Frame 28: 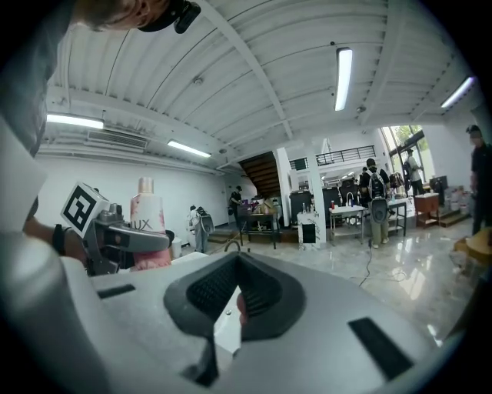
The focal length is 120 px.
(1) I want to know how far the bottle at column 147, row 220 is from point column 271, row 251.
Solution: Approximately 2.78 m.
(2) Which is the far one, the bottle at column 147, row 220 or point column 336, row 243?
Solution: Point column 336, row 243.
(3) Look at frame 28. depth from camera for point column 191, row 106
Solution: Approximately 1.58 m.
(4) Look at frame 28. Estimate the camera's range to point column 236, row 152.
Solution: Approximately 3.55 m.
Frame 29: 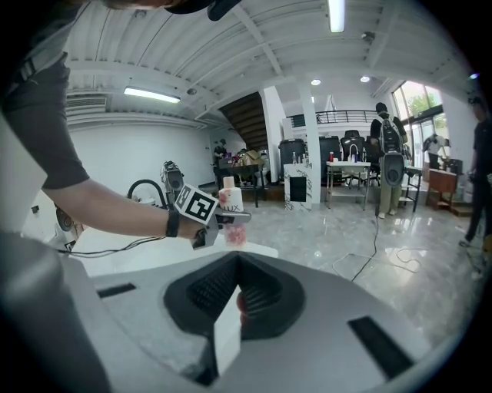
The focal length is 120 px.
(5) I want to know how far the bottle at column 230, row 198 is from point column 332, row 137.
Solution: Approximately 2.69 m.
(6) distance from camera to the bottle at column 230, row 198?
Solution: Approximately 0.33 m.
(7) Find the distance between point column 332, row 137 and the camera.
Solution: Approximately 1.87 m.
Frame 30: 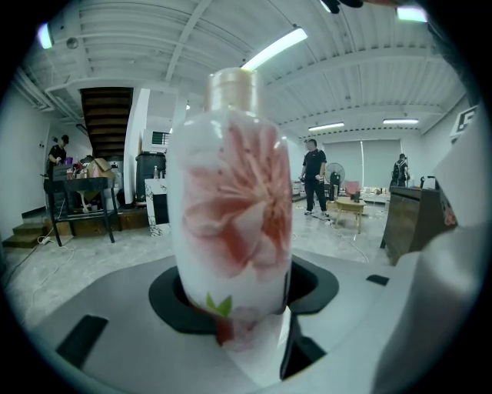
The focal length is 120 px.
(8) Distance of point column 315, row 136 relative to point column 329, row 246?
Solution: Approximately 5.45 m.
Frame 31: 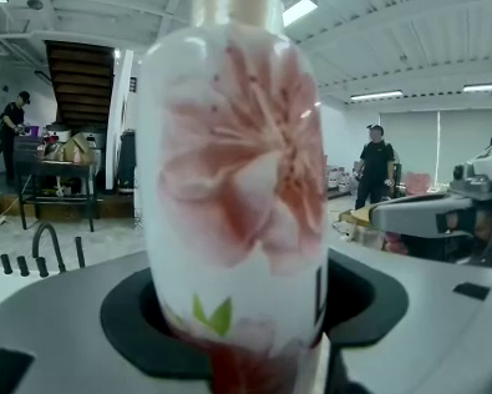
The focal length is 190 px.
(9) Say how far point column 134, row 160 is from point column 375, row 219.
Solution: Approximately 3.27 m.
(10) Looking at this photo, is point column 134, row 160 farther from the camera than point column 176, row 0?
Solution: Yes.
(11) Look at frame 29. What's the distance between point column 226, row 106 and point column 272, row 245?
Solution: Approximately 3.67 m.
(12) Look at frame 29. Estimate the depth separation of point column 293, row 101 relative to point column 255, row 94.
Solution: Approximately 2.67 m.
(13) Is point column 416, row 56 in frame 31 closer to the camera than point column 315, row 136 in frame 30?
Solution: Yes.
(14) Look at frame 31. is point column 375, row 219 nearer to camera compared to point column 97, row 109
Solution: Yes.
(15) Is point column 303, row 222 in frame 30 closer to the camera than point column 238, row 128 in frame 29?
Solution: Yes.
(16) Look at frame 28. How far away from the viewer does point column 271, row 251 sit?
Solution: Approximately 2.51 m.
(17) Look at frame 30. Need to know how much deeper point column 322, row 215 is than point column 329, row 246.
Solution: Approximately 1.15 m.
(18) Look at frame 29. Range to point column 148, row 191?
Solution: Approximately 2.67 m.
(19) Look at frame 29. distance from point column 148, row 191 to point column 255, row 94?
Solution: Approximately 3.85 m.
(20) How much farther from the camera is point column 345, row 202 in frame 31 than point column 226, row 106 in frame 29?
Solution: 1.67 m.
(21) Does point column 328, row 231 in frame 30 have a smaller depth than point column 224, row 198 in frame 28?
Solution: Yes.
